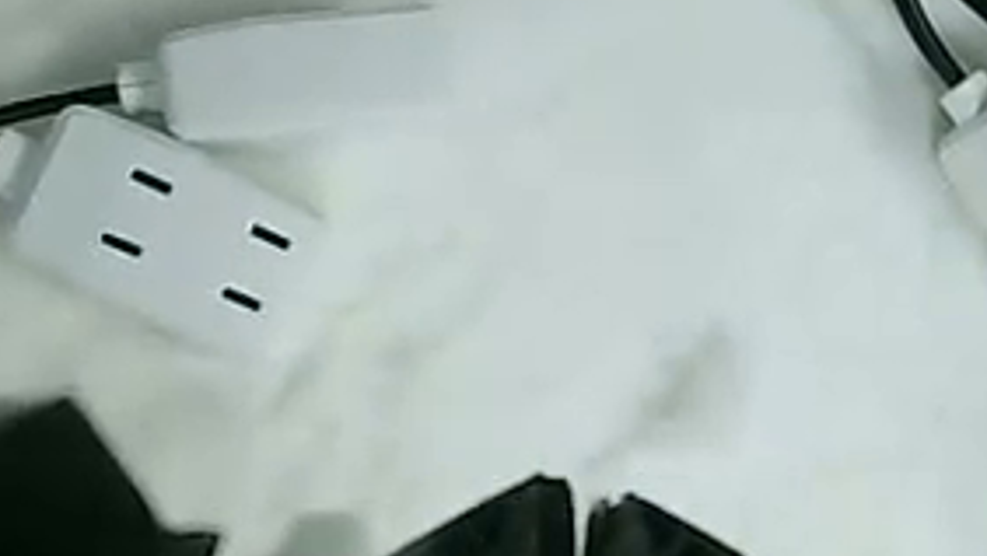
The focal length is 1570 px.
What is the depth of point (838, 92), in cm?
33.0
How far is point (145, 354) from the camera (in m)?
0.28
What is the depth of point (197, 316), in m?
0.29
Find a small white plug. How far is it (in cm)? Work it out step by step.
Position in the image: (124, 211)
Opposite edges: (104, 299), (181, 146)
Size in pixels = √((181 − 104)² + (299 − 146)²) = 171 px
Actual size ≈ 3.1 cm
Distance from the camera = focal length × actual size / size in pixels = 1570 × 3.1 / 171 = 28.5 cm
